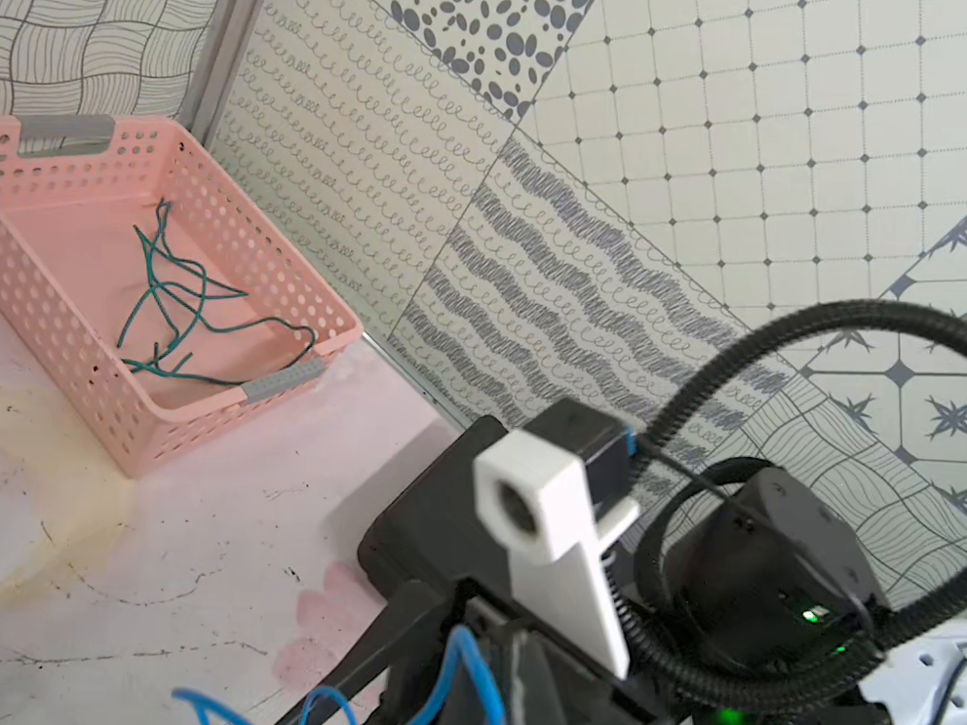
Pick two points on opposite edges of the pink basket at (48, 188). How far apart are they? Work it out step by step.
Real size ≈ 22.5 cm
Edge pixels: (16, 332), (224, 172)
Apparent size = √((224 - 16)² + (332 - 172)²) = 262 px
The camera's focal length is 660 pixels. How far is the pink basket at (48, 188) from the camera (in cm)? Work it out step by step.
Distance from the camera = focal length × real size / apparent size = 660 × 22.5 / 262 = 56.7 cm
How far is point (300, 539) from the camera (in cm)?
51.1
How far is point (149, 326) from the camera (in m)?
0.56
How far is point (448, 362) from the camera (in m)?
0.78
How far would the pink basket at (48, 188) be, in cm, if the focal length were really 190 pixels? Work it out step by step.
Distance from the camera = focal length × real size / apparent size = 190 × 22.5 / 262 = 16.3 cm
